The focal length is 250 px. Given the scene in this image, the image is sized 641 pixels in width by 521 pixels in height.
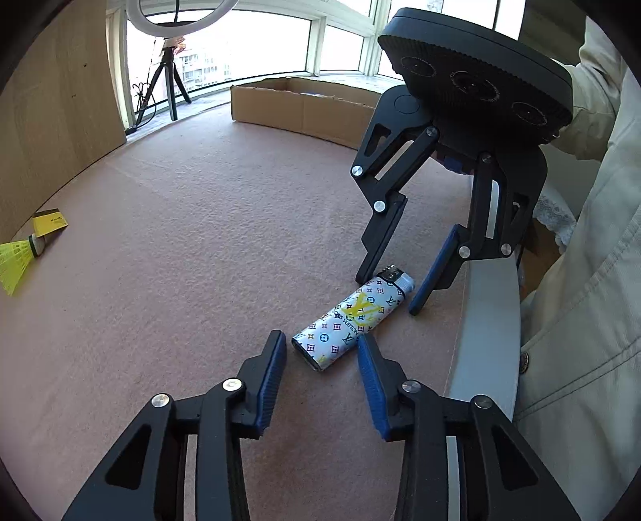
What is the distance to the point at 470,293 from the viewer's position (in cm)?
16.3

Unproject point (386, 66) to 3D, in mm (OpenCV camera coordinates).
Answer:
(460, -1482, 1257)

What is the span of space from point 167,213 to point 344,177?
177mm

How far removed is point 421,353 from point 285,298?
0.287 feet

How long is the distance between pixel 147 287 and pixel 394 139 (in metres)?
0.189

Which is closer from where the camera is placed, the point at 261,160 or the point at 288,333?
the point at 288,333

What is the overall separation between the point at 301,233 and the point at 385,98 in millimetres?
115

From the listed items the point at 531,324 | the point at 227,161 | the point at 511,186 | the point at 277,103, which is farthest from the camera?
the point at 277,103

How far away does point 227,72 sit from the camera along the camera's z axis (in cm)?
56.8

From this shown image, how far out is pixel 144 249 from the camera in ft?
0.511

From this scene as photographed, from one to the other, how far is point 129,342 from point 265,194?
0.532 feet

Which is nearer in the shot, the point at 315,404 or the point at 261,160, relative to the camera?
the point at 315,404

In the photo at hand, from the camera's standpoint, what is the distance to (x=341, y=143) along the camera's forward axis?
0.293 metres

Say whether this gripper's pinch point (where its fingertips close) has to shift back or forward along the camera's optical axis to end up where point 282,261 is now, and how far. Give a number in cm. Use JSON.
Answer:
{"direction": "forward", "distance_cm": 3.1}

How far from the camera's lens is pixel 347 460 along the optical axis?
0.299 ft

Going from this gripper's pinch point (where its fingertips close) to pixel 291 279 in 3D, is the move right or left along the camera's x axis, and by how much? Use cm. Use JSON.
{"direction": "left", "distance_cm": 1.9}

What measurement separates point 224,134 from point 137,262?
0.827ft

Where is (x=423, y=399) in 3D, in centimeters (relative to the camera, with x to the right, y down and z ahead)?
(3.3, 4.1, 6.8)

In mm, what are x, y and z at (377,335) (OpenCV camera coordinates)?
(32, 36, 135)

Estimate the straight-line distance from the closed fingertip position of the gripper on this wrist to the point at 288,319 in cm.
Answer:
2.1

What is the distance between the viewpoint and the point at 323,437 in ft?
0.321

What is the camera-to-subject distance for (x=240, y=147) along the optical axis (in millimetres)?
272

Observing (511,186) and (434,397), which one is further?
(511,186)

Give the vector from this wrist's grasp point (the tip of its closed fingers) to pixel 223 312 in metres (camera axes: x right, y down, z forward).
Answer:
(-0.057, -0.012, 0.003)

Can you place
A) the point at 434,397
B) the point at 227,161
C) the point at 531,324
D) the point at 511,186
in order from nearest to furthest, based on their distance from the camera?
the point at 434,397 → the point at 511,186 → the point at 531,324 → the point at 227,161

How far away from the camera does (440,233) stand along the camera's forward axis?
202mm

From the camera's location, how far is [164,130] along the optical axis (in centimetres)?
32.8
